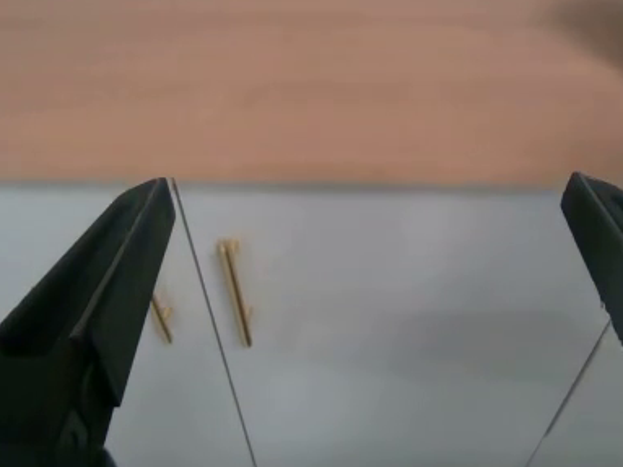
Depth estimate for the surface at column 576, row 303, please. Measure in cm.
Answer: ~50.5 cm
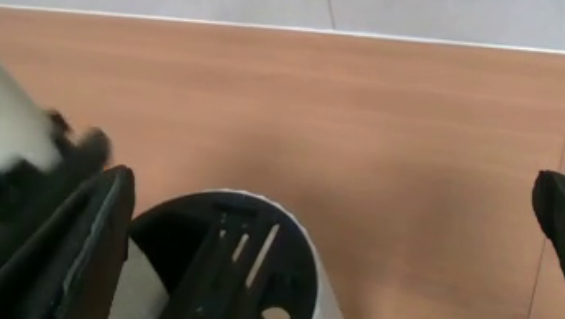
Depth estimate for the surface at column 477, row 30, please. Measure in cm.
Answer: ~64.0 cm
